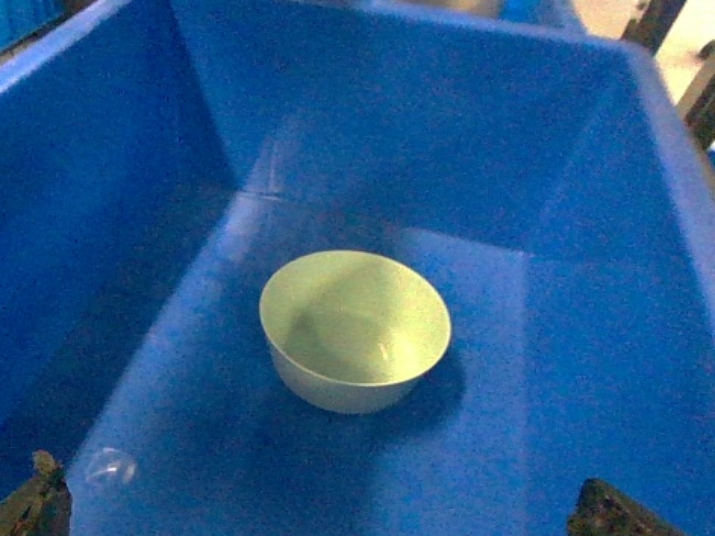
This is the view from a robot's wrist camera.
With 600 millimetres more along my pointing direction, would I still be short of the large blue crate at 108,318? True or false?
false
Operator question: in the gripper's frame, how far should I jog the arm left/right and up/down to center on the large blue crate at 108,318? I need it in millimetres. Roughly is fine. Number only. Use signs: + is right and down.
-129, 124
